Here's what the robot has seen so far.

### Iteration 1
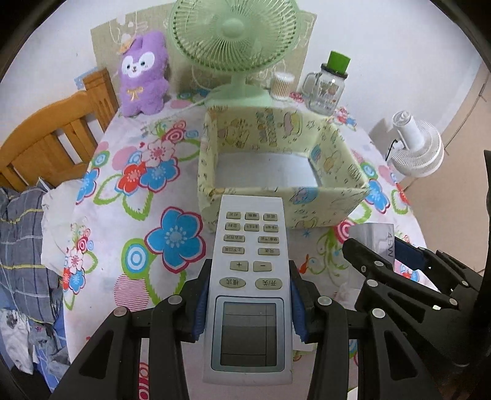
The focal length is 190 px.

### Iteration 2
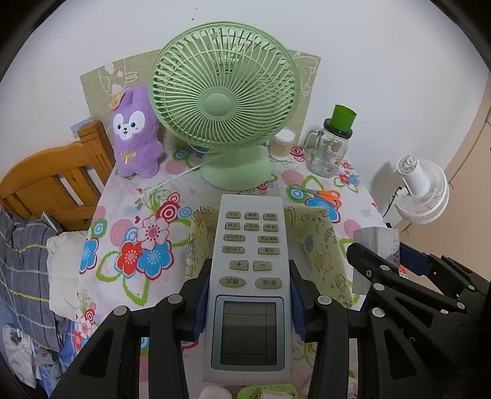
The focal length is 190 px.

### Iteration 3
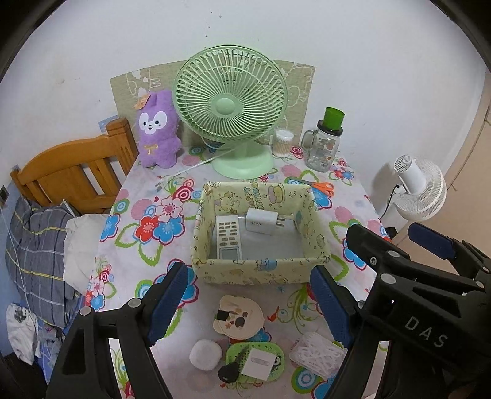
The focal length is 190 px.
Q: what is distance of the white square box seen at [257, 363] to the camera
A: Its depth is about 205mm.
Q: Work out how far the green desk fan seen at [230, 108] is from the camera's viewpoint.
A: It's 288mm away.
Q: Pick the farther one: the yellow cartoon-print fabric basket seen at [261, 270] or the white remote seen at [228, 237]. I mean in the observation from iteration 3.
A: It would be the white remote.
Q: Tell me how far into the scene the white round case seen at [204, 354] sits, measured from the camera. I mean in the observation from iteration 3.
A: 220mm, roughly.
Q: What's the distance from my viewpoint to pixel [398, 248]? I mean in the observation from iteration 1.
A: Pixel [398, 248] sits about 132mm away.
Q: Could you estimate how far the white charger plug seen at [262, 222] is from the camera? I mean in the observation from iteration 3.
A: Maybe 341mm.
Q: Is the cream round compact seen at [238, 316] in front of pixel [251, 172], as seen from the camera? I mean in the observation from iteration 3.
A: Yes
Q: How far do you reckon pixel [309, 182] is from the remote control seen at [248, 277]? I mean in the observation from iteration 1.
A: Approximately 246mm.
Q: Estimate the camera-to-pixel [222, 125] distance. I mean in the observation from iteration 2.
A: 240mm.
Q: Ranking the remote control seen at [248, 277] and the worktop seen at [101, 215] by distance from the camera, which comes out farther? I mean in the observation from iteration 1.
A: I think the worktop.
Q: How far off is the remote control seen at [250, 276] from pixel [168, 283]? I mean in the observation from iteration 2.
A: I get 240mm.
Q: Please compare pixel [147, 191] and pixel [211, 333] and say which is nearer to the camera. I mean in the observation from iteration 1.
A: The nearer one is pixel [211, 333].
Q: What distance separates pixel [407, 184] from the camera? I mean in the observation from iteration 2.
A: It's about 518mm away.
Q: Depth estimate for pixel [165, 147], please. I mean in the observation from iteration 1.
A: 321mm, roughly.
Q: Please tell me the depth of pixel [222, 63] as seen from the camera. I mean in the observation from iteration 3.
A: Roughly 228mm from the viewpoint.
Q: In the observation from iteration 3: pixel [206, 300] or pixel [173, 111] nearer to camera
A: Going with pixel [206, 300].
